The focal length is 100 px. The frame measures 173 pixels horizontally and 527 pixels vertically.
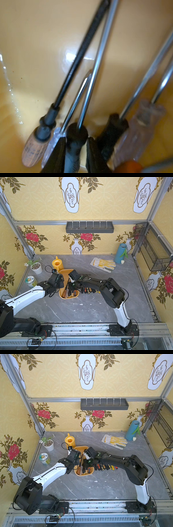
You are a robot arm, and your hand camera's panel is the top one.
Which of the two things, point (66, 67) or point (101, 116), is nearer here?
point (66, 67)

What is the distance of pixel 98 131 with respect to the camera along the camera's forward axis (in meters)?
0.11

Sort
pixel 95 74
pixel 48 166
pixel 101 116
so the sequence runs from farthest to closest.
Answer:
pixel 101 116 > pixel 95 74 > pixel 48 166

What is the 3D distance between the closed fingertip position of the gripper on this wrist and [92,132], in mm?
29

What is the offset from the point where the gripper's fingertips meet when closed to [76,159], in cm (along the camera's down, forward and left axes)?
(1.7, 0.3, -0.1)

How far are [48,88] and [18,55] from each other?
0.129 feet

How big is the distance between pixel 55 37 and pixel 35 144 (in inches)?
4.12

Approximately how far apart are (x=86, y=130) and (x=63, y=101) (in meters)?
0.04

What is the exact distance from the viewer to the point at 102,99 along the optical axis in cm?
9.9

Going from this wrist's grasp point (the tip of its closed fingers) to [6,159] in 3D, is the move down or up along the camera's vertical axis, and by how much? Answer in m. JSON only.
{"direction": "down", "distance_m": 0.034}

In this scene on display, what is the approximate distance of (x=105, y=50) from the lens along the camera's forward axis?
7.5 centimetres

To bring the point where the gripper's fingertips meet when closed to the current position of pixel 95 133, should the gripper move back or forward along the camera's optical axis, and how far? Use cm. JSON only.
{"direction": "forward", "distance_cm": 2.2}

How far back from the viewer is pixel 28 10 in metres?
0.07

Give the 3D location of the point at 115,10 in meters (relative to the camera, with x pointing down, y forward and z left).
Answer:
(-0.045, 0.064, -0.018)

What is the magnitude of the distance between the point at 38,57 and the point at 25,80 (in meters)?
0.03

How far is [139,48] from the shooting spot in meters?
0.07

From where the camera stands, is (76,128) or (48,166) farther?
(76,128)

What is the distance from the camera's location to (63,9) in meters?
0.07

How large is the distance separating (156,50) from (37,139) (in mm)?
130

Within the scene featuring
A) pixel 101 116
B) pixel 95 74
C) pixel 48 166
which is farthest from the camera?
pixel 101 116

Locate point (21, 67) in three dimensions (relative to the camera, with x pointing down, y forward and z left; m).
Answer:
(-0.018, 0.087, 0.063)

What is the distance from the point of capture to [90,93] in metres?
0.09

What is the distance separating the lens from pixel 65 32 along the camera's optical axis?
0.07 meters

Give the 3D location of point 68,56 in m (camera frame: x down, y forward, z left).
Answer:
(-0.024, 0.081, 0.016)

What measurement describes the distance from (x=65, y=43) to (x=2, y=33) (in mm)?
55

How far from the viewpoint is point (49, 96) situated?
0.333 feet
